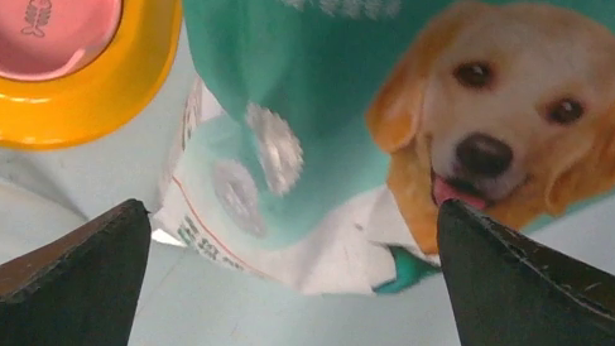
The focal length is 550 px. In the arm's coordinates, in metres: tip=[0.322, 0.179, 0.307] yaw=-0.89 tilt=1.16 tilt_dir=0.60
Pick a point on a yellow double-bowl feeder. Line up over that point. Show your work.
Yellow double-bowl feeder: at (44, 8)
Where the gripper would land: (238, 250)
Gap right in the picture ~ -0.150 m
Gap up in the picture ~ 0.198 m
Picture right, in the arm's axes = (cos(yaw), sin(yaw)) = (cos(-0.89), sin(-0.89)) = (0.629, -0.777)
Picture up, in the arm's axes = (-sin(yaw), cos(yaw)) = (0.777, 0.629)
Move = gap right * picture right + gap up * picture up = -0.150 * (0.629, -0.777) + 0.198 * (0.777, 0.629) = (0.059, 0.241) m
Goal = tip + move = (0.322, 0.179) + (0.059, 0.241) = (0.381, 0.420) m
Distance to move = sqrt(0.059**2 + 0.241**2) = 0.248 m
Already lined up (within 0.02 m)? 0.248 >= 0.02, so no
